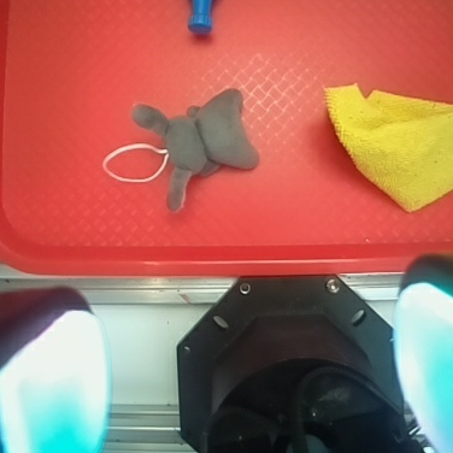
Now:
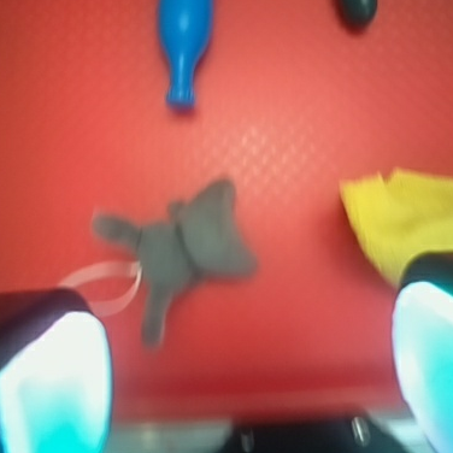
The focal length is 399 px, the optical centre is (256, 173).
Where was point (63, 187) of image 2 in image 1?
[102, 95]
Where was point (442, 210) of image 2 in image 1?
[407, 116]
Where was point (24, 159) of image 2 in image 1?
[70, 72]
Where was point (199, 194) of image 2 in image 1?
[213, 100]
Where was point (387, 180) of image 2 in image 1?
[366, 95]
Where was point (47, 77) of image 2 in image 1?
[89, 6]
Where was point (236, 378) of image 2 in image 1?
[238, 250]
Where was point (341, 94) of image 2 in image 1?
[333, 27]
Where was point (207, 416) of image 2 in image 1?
[214, 275]
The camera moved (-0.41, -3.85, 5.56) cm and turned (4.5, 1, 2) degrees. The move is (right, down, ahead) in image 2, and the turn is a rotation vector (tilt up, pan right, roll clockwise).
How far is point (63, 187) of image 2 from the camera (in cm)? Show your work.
Same point in image 1: (102, 95)
Lens distortion: small
With the camera's turn undone = (102, 95) rotated by (-4.5, -1, -2) degrees = (94, 132)
Parallax in y = 132 - 187 = -55 px
Pixels from centre = 132 - 173 = -41 px
Depth = (focal length × move down - pixels from centre × move ahead) / parallax = (399 × (-3.85) - (-41) × 5.56) / (-55) = (-1536.15 - (-227.96)) / (-55) = -1308.19 / (-55) = 23.8 cm
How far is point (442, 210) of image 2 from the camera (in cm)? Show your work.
Same point in image 1: (407, 116)
Lens distortion: small
With the camera's turn undone = (407, 116) rotated by (-4.5, -1, -2) degrees = (396, 143)
Parallax in y = 143 - 210 = -67 px
Pixels from centre = 143 - 173 = -30 px
Depth = (focal length × move down - pixels from centre × move ahead) / parallax = (399 × (-3.85) - (-30) × 5.56) / (-67) = (-1536.15 - (-166.8)) / (-67) = -1369.35 / (-67) = 20.4 cm
